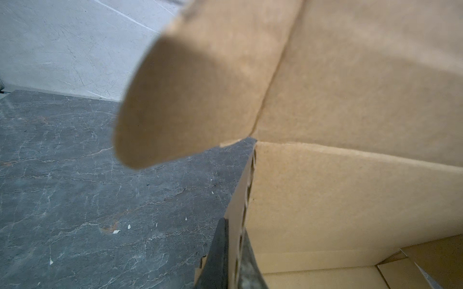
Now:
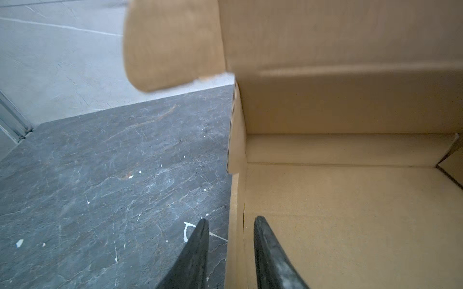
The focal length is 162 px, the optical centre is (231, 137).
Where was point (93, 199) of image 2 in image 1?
[59, 258]
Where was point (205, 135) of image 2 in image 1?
[213, 191]
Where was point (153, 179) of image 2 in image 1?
[143, 246]
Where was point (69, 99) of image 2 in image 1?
[61, 72]
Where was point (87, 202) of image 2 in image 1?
[50, 261]
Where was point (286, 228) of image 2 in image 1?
out of view
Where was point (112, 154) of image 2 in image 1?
[99, 180]
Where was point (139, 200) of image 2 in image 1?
[120, 281]
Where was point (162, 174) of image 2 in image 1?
[156, 241]
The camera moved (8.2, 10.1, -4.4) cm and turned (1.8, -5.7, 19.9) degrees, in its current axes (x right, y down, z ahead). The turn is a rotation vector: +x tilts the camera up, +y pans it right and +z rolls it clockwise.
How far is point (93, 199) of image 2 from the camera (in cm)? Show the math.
Match in image 1: (59, 258)
Lens distortion: small, but non-square pixels can throw off triangulation
Depth ≈ 23.4 cm
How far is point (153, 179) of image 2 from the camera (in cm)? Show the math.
Match in image 1: (143, 246)
Lens distortion: small, but non-square pixels can throw off triangulation
Depth ≈ 25.2 cm
